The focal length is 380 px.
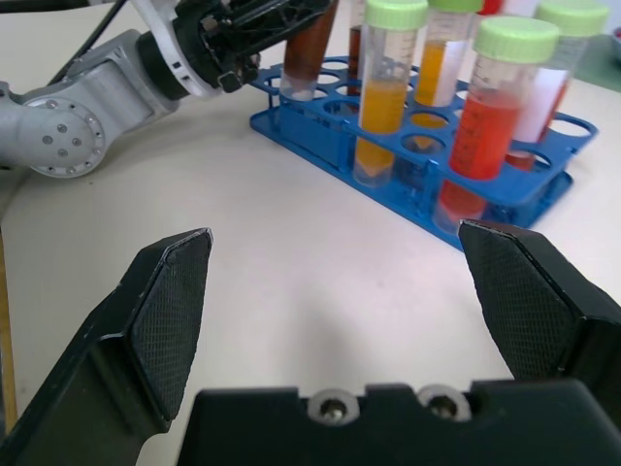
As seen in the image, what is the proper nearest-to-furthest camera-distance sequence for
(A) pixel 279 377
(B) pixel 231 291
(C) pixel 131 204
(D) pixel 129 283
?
(D) pixel 129 283
(A) pixel 279 377
(B) pixel 231 291
(C) pixel 131 204

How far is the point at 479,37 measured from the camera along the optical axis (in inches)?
6.81

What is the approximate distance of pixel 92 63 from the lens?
25.6cm

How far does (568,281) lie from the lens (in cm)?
6.7

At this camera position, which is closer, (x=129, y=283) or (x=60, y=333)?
(x=129, y=283)

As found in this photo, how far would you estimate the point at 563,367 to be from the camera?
0.212 ft

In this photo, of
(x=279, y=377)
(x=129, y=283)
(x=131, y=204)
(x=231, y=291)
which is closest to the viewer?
(x=129, y=283)

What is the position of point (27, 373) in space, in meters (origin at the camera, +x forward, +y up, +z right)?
(0.174, -0.064, -0.127)

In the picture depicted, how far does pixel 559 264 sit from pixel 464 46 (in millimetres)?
236

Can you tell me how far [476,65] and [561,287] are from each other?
151 millimetres

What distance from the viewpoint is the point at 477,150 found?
19.9 cm

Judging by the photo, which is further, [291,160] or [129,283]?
[291,160]

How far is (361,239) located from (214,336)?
0.106 metres

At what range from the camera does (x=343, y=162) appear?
0.276 metres

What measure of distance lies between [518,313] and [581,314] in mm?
17

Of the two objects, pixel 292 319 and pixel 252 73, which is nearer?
pixel 292 319

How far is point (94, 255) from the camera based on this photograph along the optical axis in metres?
0.227

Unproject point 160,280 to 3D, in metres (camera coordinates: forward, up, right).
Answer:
(0.071, -0.009, -0.027)

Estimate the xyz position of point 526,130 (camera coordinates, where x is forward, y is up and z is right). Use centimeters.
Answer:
(24.0, 6.5, 13.9)

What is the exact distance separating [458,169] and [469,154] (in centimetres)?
1.1

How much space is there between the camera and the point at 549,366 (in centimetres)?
6.7

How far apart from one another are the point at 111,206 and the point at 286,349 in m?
0.163

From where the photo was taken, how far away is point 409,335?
0.186 meters
